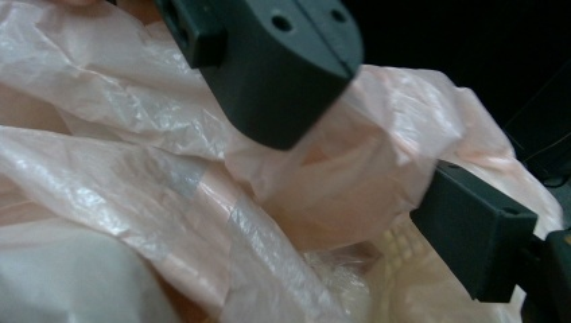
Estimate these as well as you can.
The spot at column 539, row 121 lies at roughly 1.2 metres from the camera.
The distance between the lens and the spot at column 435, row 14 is 1.1 metres.
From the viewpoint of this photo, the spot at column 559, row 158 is 1.3 metres away.
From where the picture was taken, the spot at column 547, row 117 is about 1.2 metres away.
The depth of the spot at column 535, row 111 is 1.2 metres.
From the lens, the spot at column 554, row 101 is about 1.2 metres away.
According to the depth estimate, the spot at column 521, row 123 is 1.3 metres from the camera.
